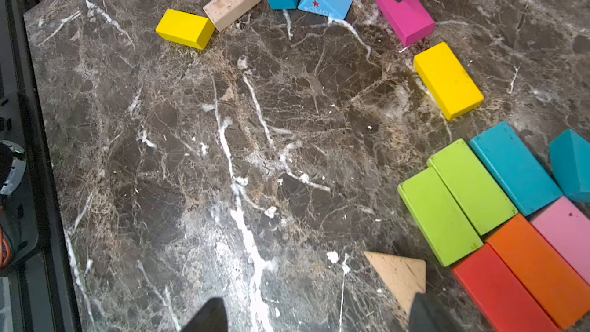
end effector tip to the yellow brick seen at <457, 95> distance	19.9 centimeters
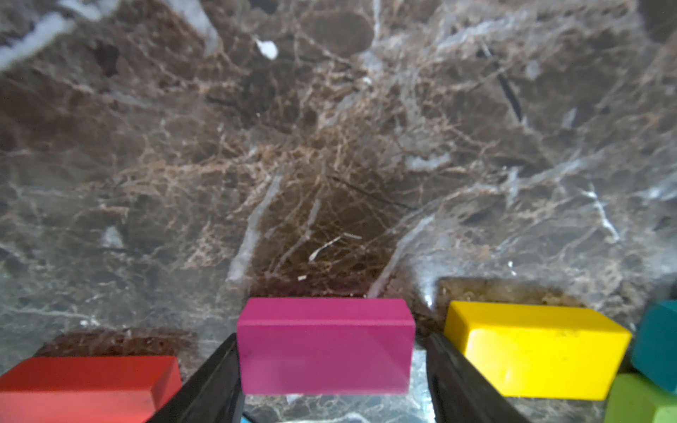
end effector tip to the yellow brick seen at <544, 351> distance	7.5 centimeters
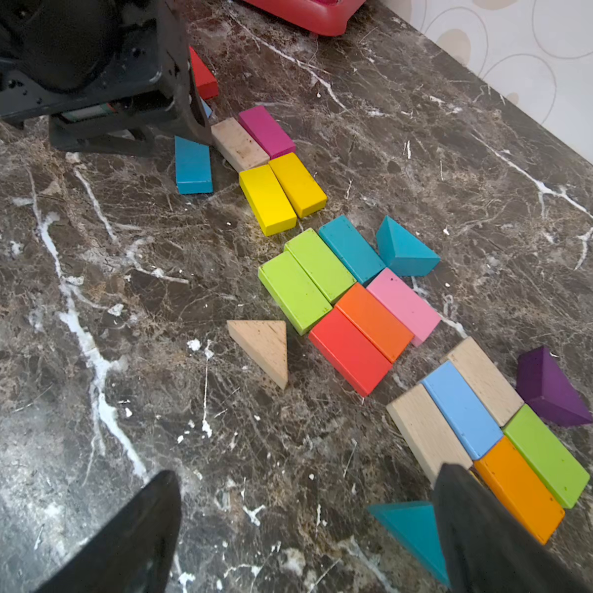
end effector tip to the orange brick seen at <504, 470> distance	19.8 centimeters
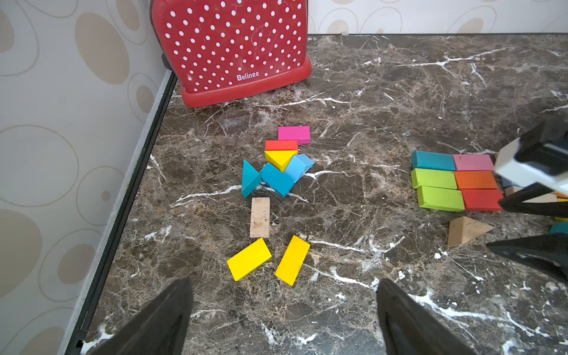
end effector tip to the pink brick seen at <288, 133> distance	30.8 centimeters
